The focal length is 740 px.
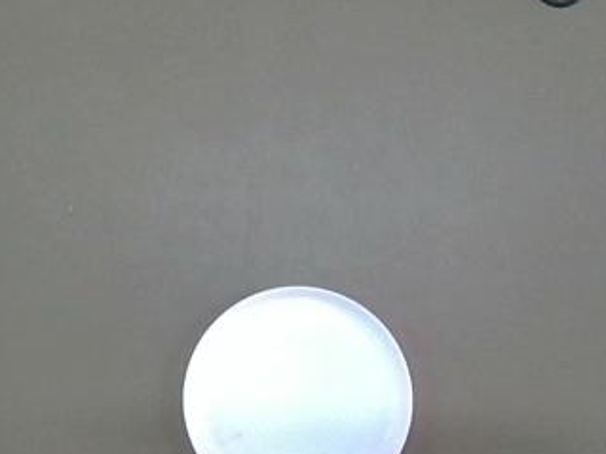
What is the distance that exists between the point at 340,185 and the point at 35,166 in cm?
26.0

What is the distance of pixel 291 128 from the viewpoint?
24.66 inches

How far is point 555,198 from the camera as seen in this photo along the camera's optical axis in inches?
24.19

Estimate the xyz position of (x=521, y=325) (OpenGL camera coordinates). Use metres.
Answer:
(0.180, -0.082, -0.605)

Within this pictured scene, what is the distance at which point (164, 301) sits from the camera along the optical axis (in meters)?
0.616

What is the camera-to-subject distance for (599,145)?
61.8cm

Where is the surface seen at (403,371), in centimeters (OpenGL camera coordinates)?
(8.2, -11.8, -59.0)

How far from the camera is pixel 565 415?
59.6cm

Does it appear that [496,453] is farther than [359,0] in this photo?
No

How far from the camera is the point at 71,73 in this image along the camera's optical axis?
0.637m

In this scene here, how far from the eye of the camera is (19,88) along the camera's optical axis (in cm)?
63.7

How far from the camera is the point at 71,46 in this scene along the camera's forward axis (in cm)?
63.9

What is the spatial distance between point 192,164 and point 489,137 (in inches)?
9.70

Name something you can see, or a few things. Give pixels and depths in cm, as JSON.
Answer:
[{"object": "pink plate", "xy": [297, 399], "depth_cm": 59.9}]

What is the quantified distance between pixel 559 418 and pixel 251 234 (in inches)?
11.72

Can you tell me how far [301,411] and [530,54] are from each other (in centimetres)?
35.0
